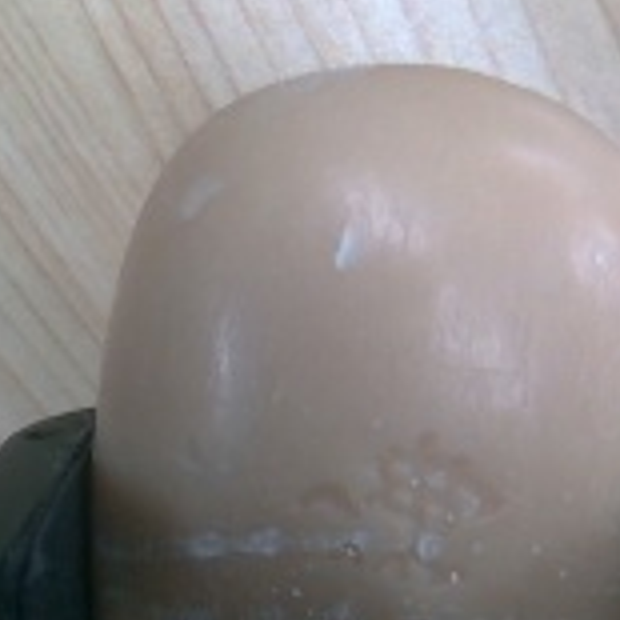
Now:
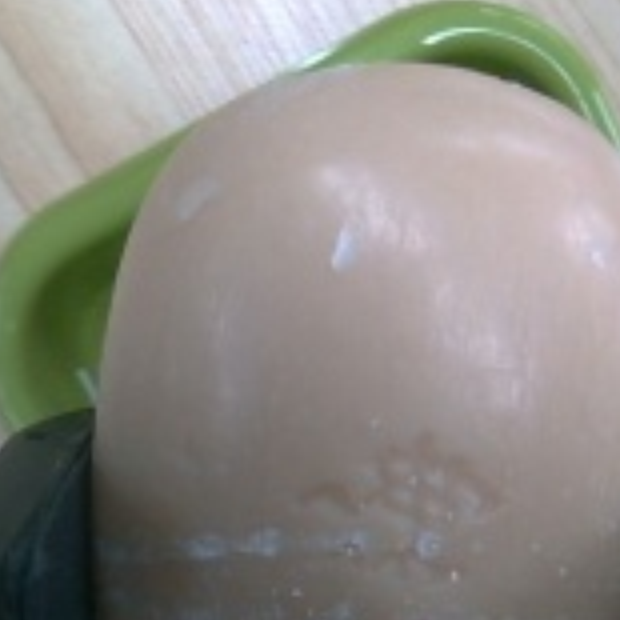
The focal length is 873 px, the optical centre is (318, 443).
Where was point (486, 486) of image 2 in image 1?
moved
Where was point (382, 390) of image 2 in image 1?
moved
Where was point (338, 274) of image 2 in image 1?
moved
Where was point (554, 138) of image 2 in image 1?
moved
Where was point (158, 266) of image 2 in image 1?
moved
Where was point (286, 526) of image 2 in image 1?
moved
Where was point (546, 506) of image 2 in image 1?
moved
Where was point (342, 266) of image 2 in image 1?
moved
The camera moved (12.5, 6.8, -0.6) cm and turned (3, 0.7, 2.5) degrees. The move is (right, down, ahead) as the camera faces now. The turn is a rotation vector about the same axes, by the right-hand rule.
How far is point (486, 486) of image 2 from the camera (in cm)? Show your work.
Match in image 1: it moved, so can't triangulate
Depth by eye: about 7.6 cm
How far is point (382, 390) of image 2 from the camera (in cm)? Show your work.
Match in image 1: it moved, so can't triangulate
Depth by eye: about 7.4 cm
